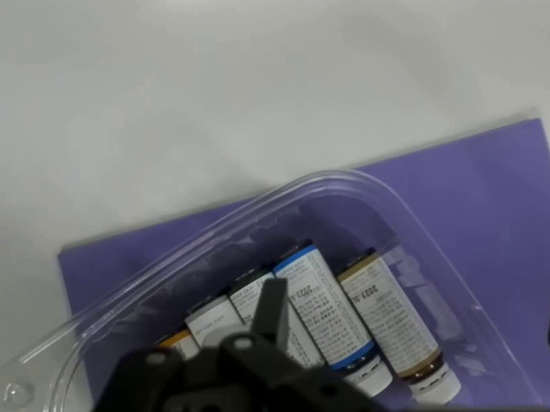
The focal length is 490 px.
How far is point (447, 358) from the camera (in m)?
0.25
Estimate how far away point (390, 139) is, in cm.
25.4
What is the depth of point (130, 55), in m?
0.26
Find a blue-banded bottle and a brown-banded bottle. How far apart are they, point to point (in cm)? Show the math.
Blue-banded bottle: at (324, 305), depth ≈ 22.5 cm
Brown-banded bottle: at (391, 315), depth ≈ 22.6 cm
Gap across the image ≈ 3.1 cm
Depth gap = 22.6 - 22.5 = 0.1 cm
Distance = √(gap across the image² + depth gap²) = √(3.1² + 0.1²) = 3.1 cm
